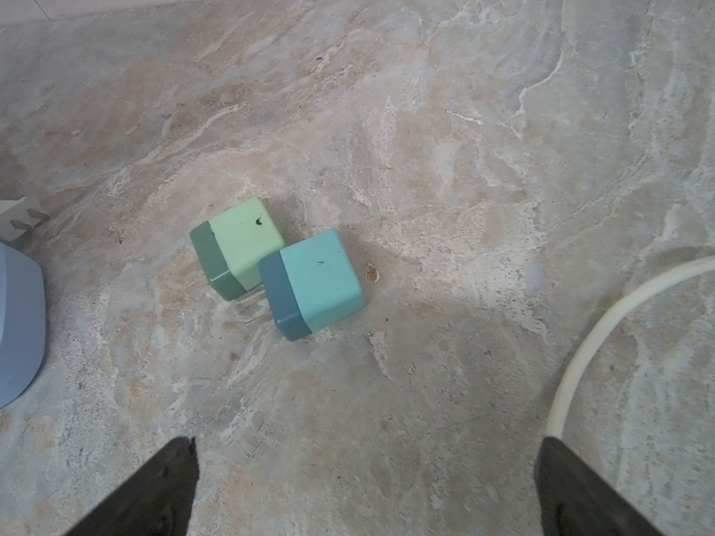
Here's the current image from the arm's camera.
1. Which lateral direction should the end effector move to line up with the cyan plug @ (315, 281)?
left
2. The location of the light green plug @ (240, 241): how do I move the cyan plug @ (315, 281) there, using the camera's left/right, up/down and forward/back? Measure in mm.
43 to the left; 19 up; 18 forward
